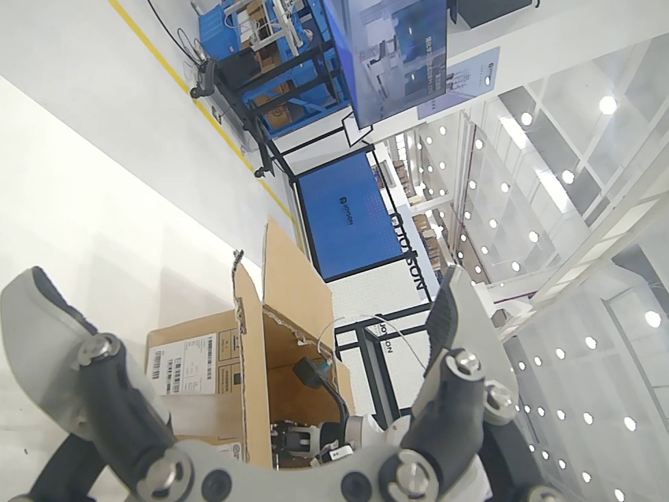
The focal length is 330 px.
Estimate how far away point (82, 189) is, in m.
0.383
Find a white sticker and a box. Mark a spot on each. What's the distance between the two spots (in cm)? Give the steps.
White sticker: pixel (184, 366), depth ≈ 35.0 cm
Box: pixel (226, 364), depth ≈ 32.5 cm
Offset in the image plane ≈ 5.2 cm
Depth offset = 35.0 − 32.5 = 2.5 cm
Total distance = √(offset in the image plane² + depth offset²) = √(5.2² + 2.5²) = 5.8 cm
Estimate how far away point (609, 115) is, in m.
3.610
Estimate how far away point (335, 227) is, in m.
3.784
